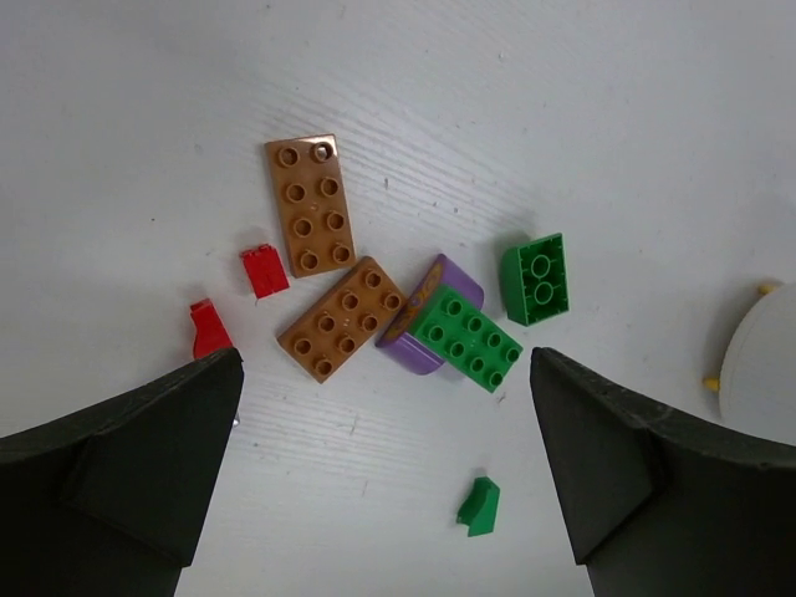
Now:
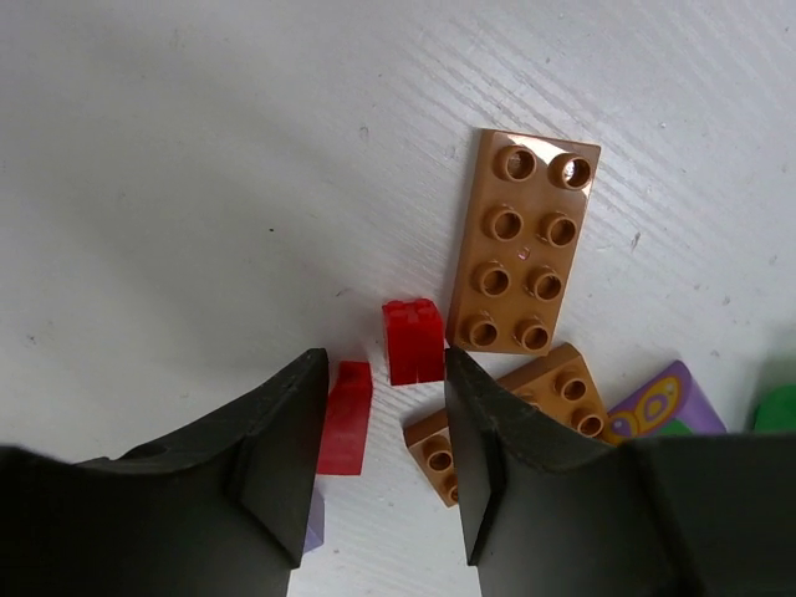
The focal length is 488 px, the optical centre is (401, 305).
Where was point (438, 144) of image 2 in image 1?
[246, 148]
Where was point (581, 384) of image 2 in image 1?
[377, 276]
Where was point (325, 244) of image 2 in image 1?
[190, 222]
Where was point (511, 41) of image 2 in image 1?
[272, 81]
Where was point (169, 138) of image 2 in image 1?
[72, 173]
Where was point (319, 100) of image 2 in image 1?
[164, 134]
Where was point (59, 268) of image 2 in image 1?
[9, 273]
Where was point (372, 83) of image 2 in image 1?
[195, 119]
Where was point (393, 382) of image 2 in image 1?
[259, 302]
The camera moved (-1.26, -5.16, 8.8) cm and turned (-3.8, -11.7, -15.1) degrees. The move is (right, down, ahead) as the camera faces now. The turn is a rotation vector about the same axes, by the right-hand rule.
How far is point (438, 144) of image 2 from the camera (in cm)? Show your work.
Same point in image 1: (246, 148)
Lens distortion: small
Without the rotation = (246, 148) rotated by (3.8, 11.7, 15.1) degrees = (396, 96)
Shift in y = 96 - 144 = -48 px
Pixels from centre = 96 - 305 = -209 px
Depth = (focal length * move down - pixels from centre * move ahead) / shift = (488 * (-5.16) - (-209) * 8.8) / (-48) = (-2518.08 - (-1839.2)) / (-48) = -678.88 / (-48) = 14.1 cm
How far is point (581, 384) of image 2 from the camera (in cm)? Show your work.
Same point in image 1: (377, 276)
Lens distortion: small
Without the rotation = (377, 276) rotated by (3.8, 11.7, 15.1) degrees = (489, 251)
Shift in y = 251 - 384 = -133 px
Pixels from centre = 251 - 305 = -54 px
Depth = (focal length * move down - pixels from centre * move ahead) / shift = (488 * (-5.16) - (-54) * 8.8) / (-133) = (-2518.08 - (-475.2)) / (-133) = -2042.88 / (-133) = 15.4 cm
